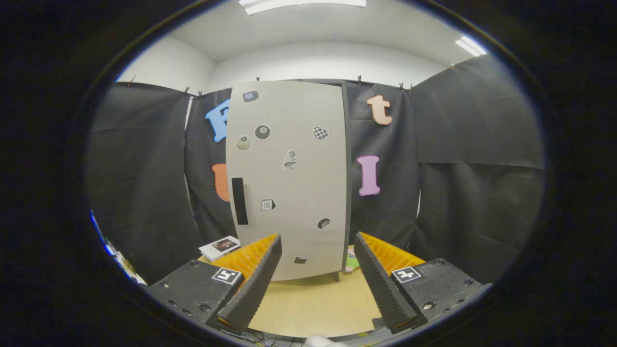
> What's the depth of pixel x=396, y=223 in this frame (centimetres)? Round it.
about 113 centimetres
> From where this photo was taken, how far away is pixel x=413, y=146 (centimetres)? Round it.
about 106 centimetres
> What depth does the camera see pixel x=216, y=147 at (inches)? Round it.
about 38 inches
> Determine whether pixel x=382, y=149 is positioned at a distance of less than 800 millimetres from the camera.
no
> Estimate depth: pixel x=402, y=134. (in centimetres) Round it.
about 106 centimetres
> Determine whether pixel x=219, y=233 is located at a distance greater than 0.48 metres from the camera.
yes
